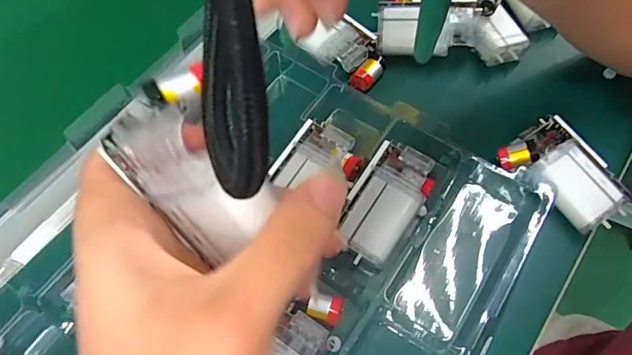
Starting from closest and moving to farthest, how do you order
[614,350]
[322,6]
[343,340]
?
[322,6], [343,340], [614,350]

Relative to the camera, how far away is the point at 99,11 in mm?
861

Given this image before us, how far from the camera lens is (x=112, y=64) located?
0.909 meters

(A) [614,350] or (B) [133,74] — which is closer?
(A) [614,350]

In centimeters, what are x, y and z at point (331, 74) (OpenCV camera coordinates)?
(1.2, -7.6, 34.1)

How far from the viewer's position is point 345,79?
366 mm

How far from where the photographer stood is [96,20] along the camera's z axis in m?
0.867

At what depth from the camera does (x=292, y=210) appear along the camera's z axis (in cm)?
14.4

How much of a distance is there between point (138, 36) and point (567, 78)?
2.614 ft

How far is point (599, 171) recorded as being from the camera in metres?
0.300

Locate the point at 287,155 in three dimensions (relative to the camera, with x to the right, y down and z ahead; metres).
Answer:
(-0.019, -0.015, 0.320)

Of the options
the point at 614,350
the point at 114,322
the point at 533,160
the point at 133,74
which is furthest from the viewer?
the point at 133,74

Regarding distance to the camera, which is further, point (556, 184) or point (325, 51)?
point (325, 51)

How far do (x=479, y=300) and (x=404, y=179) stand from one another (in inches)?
3.92

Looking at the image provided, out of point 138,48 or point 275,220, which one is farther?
point 138,48

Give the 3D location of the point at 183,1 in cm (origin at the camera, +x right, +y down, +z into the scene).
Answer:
(-25.1, -33.3, 88.2)

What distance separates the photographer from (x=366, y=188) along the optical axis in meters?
0.301

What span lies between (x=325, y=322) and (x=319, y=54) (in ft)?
0.663

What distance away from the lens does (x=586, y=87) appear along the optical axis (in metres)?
0.360

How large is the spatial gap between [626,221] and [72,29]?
1.138m

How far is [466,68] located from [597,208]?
0.482 feet

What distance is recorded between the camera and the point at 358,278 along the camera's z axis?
11.57 inches

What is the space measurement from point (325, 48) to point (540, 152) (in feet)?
0.577
